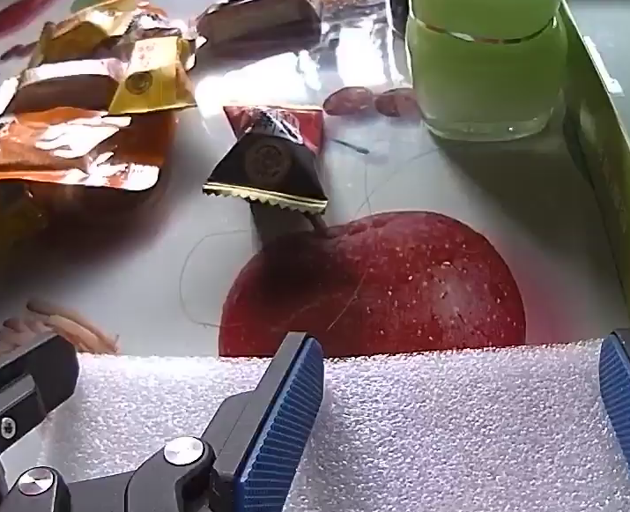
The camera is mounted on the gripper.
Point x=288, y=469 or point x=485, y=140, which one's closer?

point x=288, y=469

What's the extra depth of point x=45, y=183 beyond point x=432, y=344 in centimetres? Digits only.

4.8

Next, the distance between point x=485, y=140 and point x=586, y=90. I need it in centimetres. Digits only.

4.1

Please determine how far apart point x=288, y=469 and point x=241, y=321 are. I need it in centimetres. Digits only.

6.2

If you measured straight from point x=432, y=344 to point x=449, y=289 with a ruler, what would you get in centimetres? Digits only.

1.8

